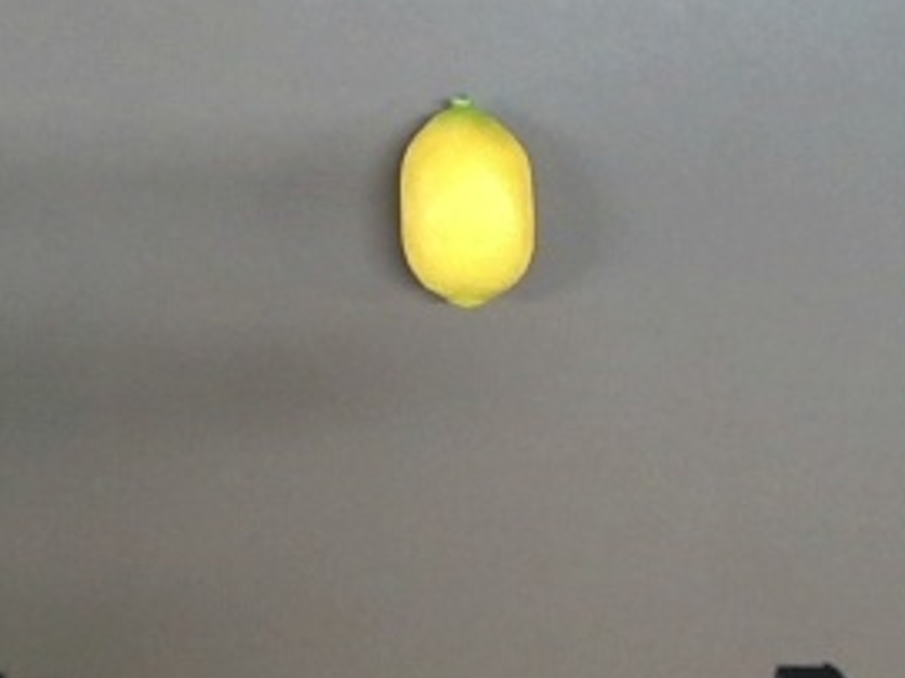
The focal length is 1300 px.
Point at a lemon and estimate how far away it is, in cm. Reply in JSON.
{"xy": [462, 168], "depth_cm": 55.4}
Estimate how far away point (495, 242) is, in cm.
55.6
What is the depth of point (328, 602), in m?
0.640
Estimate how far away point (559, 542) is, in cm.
63.7
